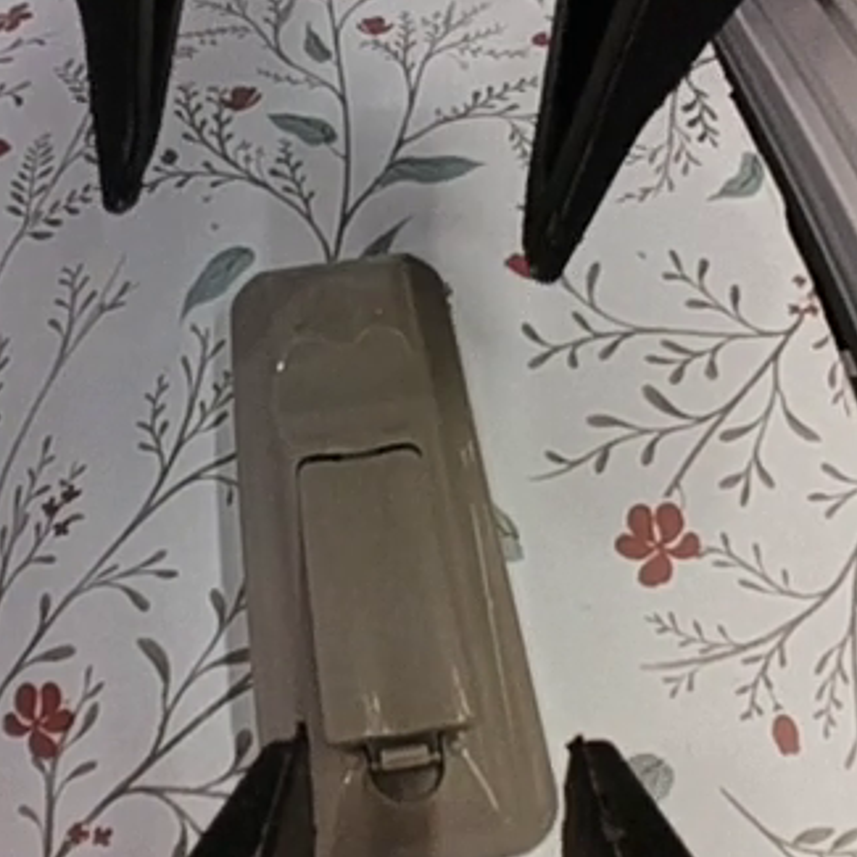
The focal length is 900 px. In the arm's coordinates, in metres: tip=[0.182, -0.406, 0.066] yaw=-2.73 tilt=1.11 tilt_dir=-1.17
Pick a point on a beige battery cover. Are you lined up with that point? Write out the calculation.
Beige battery cover: pixel (378, 586)
Spot straight below the gripper: (434, 819)
Gap right in the picture ≈ -0.009 m
Gap up in the picture ≈ 0.039 m
Picture right, in the arm's axes = (cos(yaw), sin(yaw)) = (cos(-2.73), sin(-2.73)) = (-0.916, -0.400)
Picture up, in the arm's axes = (-sin(yaw), cos(yaw)) = (0.400, -0.916)
Move = gap right × picture right + gap up × picture up = -0.009 × (-0.916, -0.400) + 0.039 × (0.400, -0.916) = (0.024, -0.032) m
New position = tip + move = (0.182, -0.406) + (0.024, -0.032) = (0.206, -0.438) m
Length of the move = √(0.024² + (-0.032)²) = 0.040 m
Lined up (within 0.02 m)? 0.040 ≥ 0.02, so no
